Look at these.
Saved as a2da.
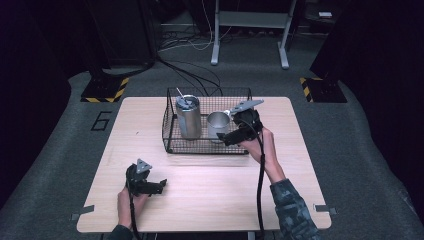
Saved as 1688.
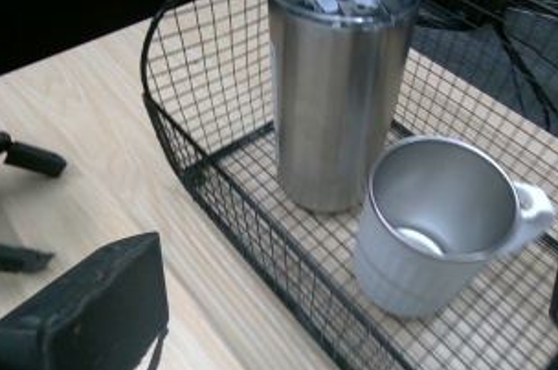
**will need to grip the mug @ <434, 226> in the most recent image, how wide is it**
Roughly 11.5 cm.

